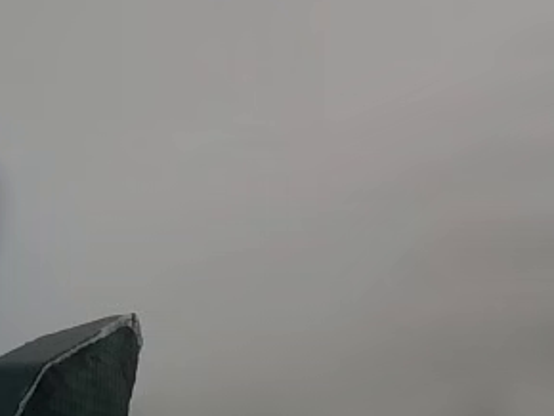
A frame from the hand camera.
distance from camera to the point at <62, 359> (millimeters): 78
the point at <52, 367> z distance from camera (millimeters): 76
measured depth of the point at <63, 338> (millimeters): 89
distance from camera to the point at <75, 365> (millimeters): 82
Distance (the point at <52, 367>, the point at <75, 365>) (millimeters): 6
